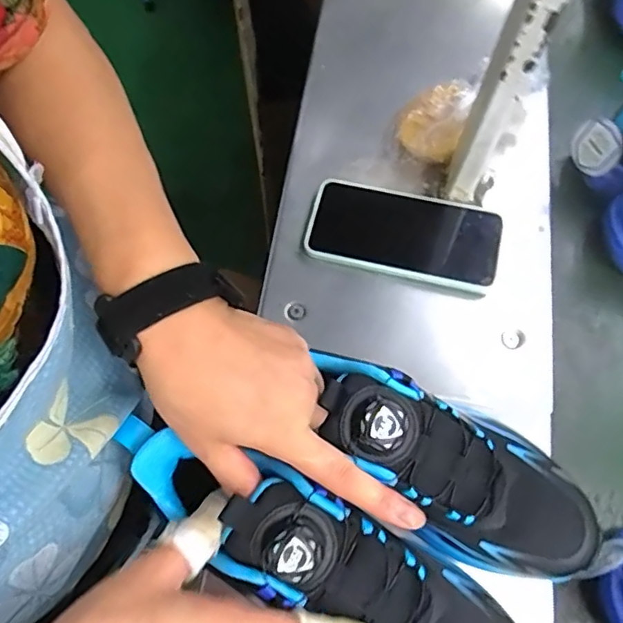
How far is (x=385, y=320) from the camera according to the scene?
45.6 centimetres

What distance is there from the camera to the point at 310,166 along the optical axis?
1.665 ft

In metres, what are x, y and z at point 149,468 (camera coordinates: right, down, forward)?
(-0.088, 0.085, 0.297)

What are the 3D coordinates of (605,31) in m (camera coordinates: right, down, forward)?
(0.321, -0.306, 0.601)

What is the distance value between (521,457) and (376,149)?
30.7 centimetres

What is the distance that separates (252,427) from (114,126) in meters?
0.180

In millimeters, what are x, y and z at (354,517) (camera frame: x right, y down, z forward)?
(24, 113, 301)

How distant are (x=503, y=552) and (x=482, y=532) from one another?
21mm

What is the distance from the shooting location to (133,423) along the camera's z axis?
12.00 inches

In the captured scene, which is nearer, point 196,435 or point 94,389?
point 196,435

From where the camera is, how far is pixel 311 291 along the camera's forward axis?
0.466 meters

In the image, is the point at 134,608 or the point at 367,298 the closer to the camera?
the point at 134,608

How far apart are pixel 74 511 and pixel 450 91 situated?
17.34 inches

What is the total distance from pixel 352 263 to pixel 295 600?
0.860 feet

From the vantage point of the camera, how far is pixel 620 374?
47.1 centimetres

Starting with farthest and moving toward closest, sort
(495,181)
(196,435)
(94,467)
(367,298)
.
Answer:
1. (495,181)
2. (367,298)
3. (94,467)
4. (196,435)

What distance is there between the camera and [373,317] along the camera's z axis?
45.8 centimetres

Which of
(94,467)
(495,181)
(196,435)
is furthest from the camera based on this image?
(495,181)

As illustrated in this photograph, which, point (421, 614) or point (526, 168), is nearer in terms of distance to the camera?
point (421, 614)

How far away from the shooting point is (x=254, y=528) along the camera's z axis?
279 mm

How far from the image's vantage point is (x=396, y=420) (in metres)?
0.294

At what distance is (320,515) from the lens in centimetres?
29.1

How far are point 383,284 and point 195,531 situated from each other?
10.06 inches
